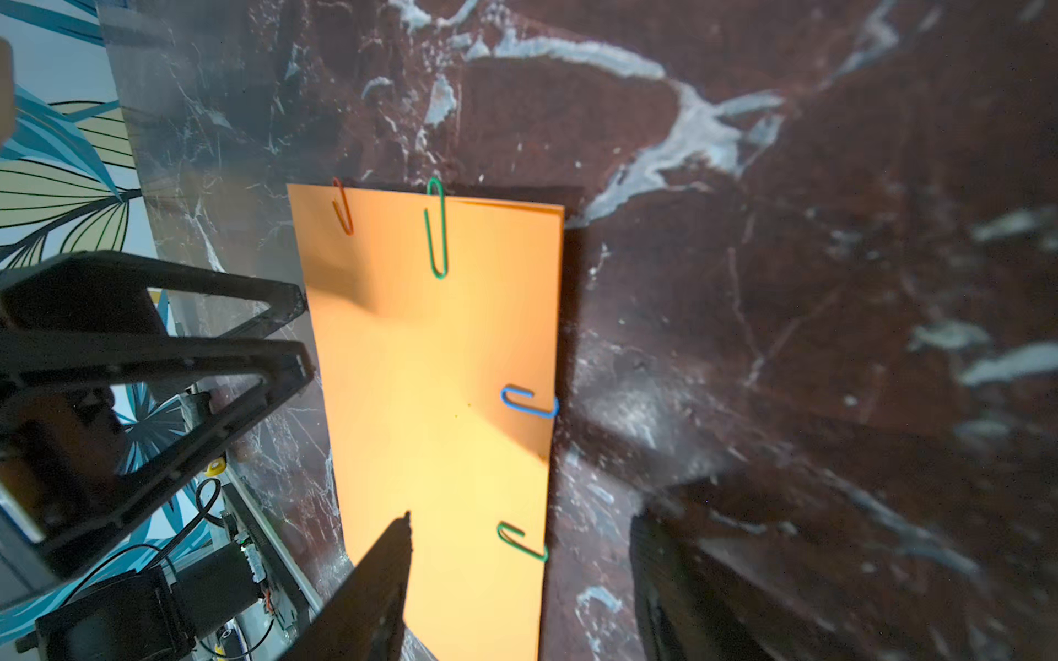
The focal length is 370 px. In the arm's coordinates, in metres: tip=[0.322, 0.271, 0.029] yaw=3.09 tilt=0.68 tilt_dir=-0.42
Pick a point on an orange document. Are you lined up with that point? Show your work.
Orange document: at (424, 342)
Spot straight below the gripper: (563, 493)
Offset right in the image ≈ -0.055 m
Offset up in the image ≈ 0.035 m
Image right, in the arm's axes = (cos(yaw), sin(yaw)) = (cos(3.09), sin(3.09)) = (-0.999, 0.052)
Image up, in the arm's axes = (-sin(yaw), cos(yaw)) = (-0.052, -0.999)
Move = offset right * image right + offset up * image up = -0.055 * (-0.999, 0.052) + 0.035 * (-0.052, -0.999) = (0.053, -0.038) m
Target = tip + move = (0.322, 0.271) + (0.053, -0.038) = (0.375, 0.233) m
Distance to move = sqrt(0.053^2 + (-0.038)^2) = 0.065 m
Lined up (within 0.02 m)? 0.065 >= 0.02, so no
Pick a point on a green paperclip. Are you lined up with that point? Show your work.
Green paperclip: at (505, 526)
Spot straight below the gripper: (563, 493)
Offset right in the image ≈ -0.021 m
Offset up in the image ≈ -0.021 m
Image right, in the arm's axes = (cos(yaw), sin(yaw)) = (cos(3.09), sin(3.09)) = (-0.999, 0.052)
Image up, in the arm's axes = (-sin(yaw), cos(yaw)) = (-0.052, -0.999)
Move = offset right * image right + offset up * image up = -0.021 * (-0.999, 0.052) + (-0.021) * (-0.052, -0.999) = (0.022, 0.020) m
Target = tip + move = (0.322, 0.271) + (0.022, 0.020) = (0.344, 0.291) m
Distance to move = sqrt(0.022^2 + 0.020^2) = 0.030 m
Lined up (within 0.02 m)? 0.030 >= 0.02, so no
